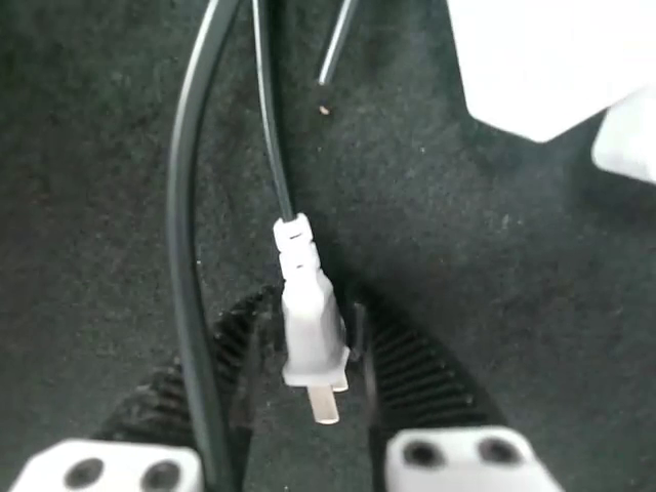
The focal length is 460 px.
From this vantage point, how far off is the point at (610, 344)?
~13.1 cm

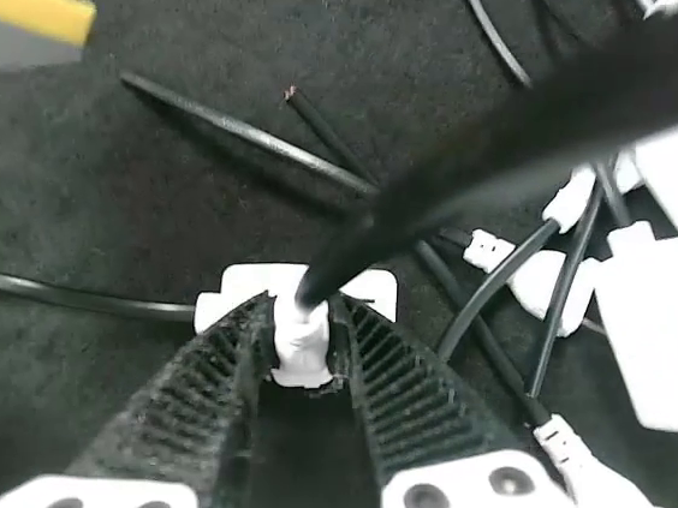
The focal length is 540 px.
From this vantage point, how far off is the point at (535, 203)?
~18.1 cm

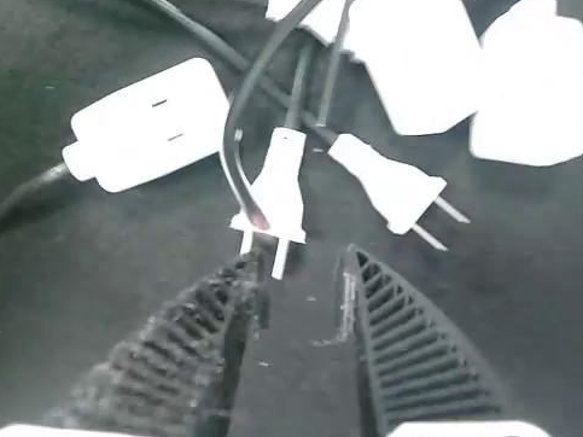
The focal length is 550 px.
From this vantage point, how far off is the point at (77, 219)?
~19.8 cm

